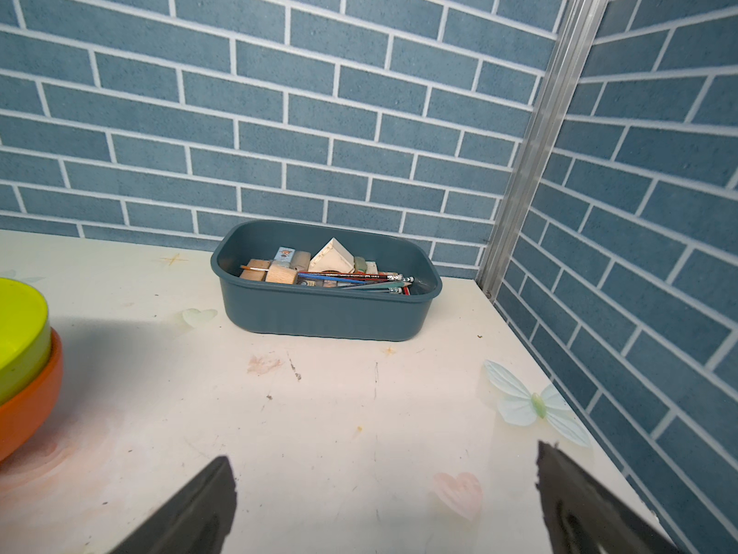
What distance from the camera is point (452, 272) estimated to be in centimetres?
56.3

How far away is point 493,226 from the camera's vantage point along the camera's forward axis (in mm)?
530

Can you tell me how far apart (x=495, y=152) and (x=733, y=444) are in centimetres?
39.8

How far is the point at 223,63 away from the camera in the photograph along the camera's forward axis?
15.89 inches

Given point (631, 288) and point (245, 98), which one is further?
point (245, 98)

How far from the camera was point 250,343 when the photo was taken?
322mm

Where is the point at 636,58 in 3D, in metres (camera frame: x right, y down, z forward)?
(0.301, -0.229, 0.346)

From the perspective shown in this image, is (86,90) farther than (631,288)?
Yes

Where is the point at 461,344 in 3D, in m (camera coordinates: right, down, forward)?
(0.118, 0.080, 0.388)

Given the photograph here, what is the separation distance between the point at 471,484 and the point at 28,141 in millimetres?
639

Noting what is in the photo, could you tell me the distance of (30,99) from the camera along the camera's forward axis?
40.6cm

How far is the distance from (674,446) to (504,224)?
1.090 ft

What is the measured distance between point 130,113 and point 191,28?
0.131 meters

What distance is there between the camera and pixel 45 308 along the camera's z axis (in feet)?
0.641

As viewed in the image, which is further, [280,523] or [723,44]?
[723,44]

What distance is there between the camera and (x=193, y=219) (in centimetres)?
48.5

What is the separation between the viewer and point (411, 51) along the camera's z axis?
16.06 inches
